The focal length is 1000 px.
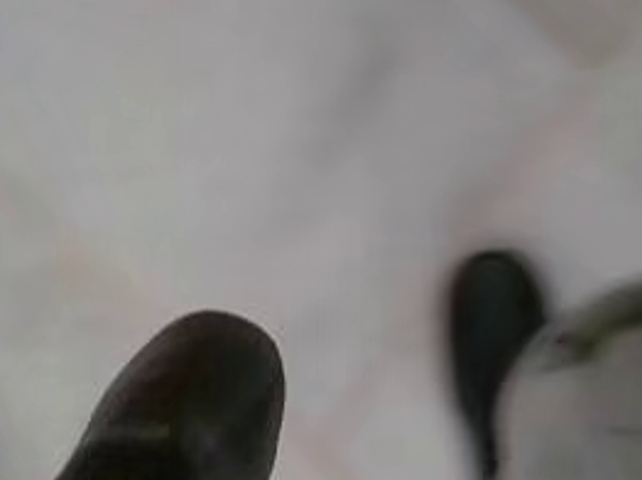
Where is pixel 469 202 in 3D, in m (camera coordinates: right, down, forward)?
(0.091, -0.023, 0.610)

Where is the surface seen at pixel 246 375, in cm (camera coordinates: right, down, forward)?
(-0.7, 1.3, 9.4)

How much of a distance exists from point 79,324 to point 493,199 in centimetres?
26.9

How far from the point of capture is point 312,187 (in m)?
0.623

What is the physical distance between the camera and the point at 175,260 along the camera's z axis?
2.086ft

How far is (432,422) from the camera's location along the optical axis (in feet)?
2.019

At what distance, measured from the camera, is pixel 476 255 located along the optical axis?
60.8cm

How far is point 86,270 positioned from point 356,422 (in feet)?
0.628

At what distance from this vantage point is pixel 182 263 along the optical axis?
63.5cm

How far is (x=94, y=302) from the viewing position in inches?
25.33

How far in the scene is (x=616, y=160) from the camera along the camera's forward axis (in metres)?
0.599

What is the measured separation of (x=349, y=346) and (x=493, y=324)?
91mm

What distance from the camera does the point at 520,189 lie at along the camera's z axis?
60.6cm

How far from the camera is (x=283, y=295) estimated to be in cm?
62.7

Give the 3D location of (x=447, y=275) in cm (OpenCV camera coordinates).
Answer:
(7.8, 2.2, 61.3)
